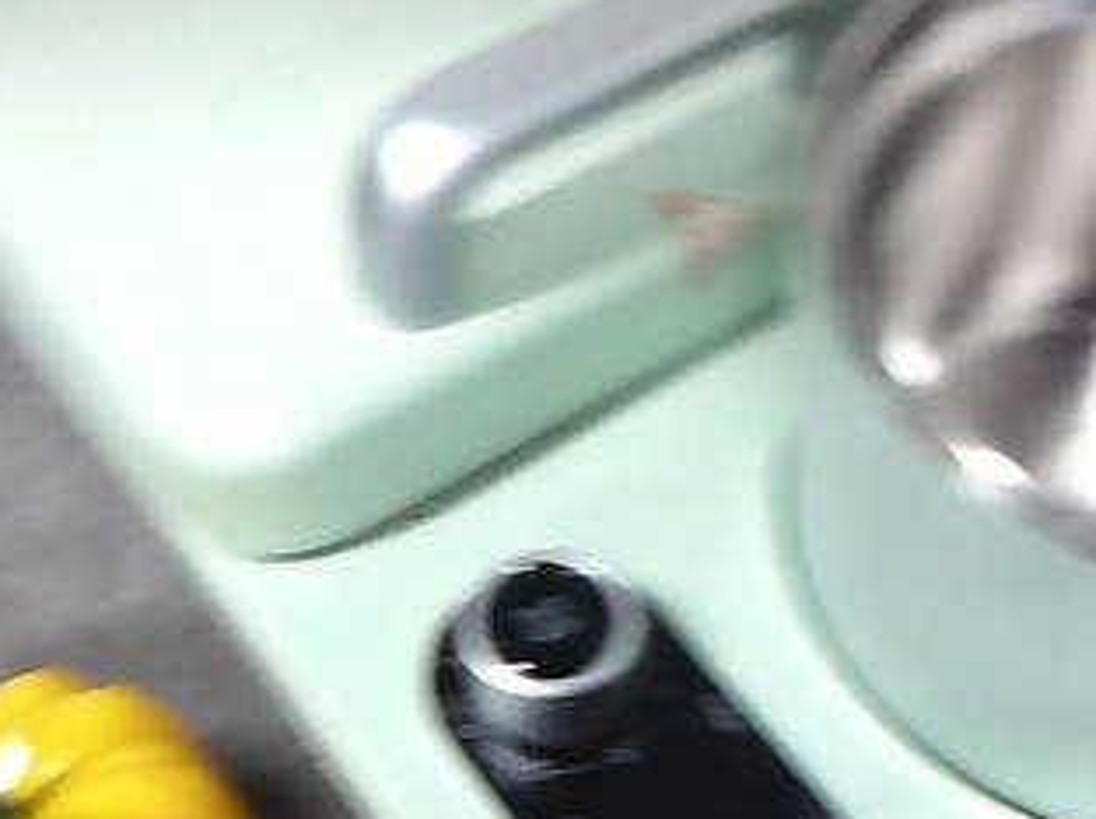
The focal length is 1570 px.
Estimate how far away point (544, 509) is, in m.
0.33
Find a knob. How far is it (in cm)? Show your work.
Position in the image: (555, 642)
Edge pixels: (488, 724), (618, 582)
Apparent size = √((618 − 488)² + (724 − 582)²) = 193 px
Real size ≈ 3.6 cm
Distance from the camera = focal length × real size / apparent size = 1570 × 3.6 / 193 = 29.3 cm
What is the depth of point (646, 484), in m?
0.33
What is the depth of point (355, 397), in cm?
30.5
